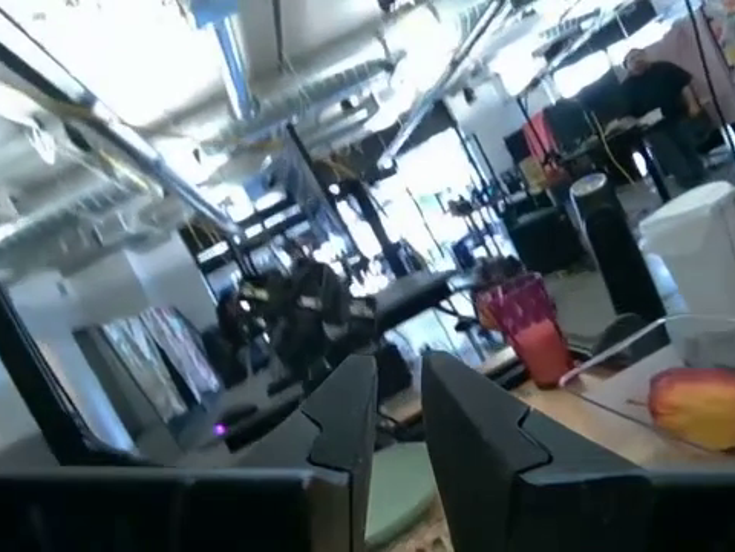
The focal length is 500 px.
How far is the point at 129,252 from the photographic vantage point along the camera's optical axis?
207.97 inches

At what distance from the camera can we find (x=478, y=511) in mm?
73

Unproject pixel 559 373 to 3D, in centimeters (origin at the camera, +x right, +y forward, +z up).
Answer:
(27.9, 72.5, -14.1)

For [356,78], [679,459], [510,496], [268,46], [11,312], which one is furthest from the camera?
[356,78]

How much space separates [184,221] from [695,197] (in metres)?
4.624

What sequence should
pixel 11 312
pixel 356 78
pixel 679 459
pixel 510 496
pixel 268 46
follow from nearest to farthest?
pixel 510 496 < pixel 679 459 < pixel 11 312 < pixel 268 46 < pixel 356 78

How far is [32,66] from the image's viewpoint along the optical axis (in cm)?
185.1

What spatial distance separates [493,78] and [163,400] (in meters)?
4.949

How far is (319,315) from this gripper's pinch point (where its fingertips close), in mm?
550

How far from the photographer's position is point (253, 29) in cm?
377.4

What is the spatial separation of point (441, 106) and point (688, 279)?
332.5cm

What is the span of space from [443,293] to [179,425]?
201.54 inches

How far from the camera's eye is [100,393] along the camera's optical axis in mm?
5313

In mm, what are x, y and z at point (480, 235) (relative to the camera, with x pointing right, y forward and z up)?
(1133, 5041, 409)

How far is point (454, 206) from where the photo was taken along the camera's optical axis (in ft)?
16.678

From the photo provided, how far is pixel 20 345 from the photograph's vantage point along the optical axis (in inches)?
26.94

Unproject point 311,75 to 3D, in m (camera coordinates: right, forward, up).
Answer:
(-0.511, 4.514, 1.822)

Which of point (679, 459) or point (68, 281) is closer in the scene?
point (679, 459)

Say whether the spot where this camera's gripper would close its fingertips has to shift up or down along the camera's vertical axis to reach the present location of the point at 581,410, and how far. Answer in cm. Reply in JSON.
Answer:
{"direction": "down", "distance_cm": 15.1}

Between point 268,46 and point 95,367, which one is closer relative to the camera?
point 268,46

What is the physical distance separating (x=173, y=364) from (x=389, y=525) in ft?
18.096

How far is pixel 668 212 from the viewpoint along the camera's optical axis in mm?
2458

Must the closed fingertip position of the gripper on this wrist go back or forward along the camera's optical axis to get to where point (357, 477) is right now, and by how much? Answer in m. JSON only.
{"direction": "back", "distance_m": 0.050}

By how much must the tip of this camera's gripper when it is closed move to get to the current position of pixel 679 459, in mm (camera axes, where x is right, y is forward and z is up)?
(282, 354, -151)

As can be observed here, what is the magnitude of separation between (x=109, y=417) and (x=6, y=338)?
17.687 ft

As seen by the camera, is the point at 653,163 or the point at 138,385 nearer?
the point at 653,163

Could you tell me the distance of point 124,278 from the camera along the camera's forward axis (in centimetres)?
525.0
